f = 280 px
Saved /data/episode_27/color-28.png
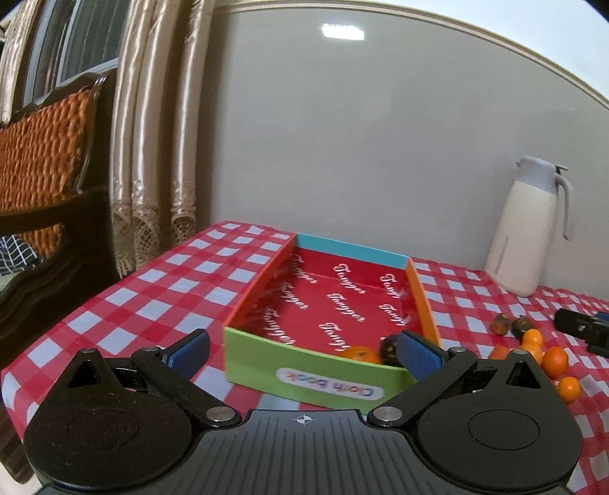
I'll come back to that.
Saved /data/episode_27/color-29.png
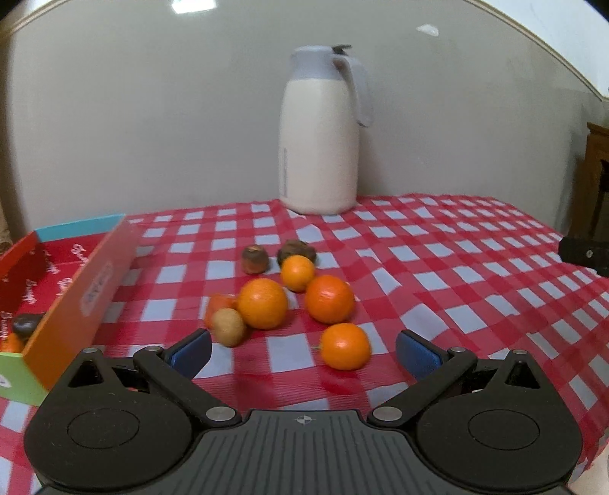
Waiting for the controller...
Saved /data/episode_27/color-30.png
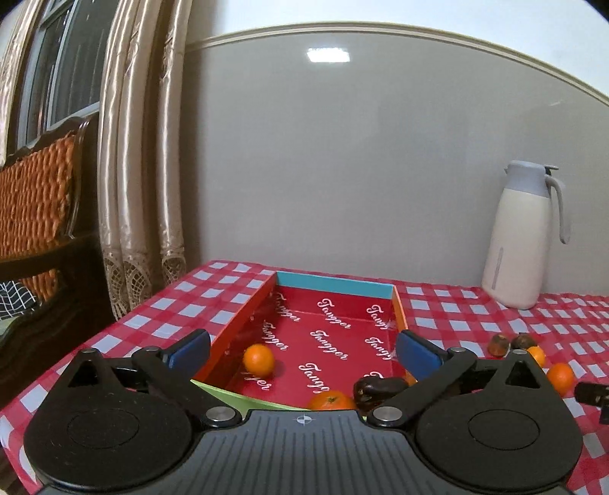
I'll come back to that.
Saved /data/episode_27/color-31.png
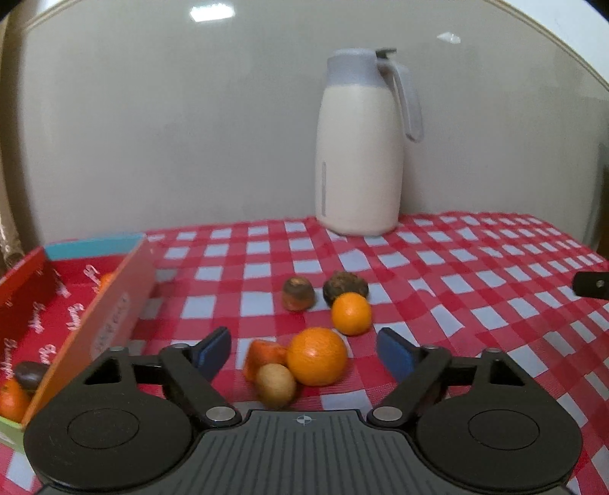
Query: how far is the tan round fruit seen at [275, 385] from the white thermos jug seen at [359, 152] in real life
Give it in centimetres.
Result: 29.5
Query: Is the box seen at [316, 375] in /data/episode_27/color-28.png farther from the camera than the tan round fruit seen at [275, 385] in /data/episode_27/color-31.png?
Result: Yes.
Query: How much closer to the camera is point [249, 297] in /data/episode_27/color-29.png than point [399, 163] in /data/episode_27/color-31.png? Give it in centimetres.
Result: 16.4
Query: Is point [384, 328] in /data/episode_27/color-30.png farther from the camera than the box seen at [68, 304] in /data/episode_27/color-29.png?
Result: Yes.
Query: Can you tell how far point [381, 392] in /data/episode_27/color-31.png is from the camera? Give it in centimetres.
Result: 16.9
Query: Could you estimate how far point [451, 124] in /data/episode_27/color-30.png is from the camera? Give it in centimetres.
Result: 47.2
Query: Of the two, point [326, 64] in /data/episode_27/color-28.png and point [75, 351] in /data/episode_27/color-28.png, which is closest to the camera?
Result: point [75, 351] in /data/episode_27/color-28.png
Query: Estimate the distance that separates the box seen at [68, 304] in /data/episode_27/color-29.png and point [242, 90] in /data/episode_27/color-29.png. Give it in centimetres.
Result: 44.6
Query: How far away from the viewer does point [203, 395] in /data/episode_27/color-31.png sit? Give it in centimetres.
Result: 6.7
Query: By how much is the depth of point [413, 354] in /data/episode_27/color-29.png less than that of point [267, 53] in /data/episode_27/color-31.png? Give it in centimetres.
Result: 25.8
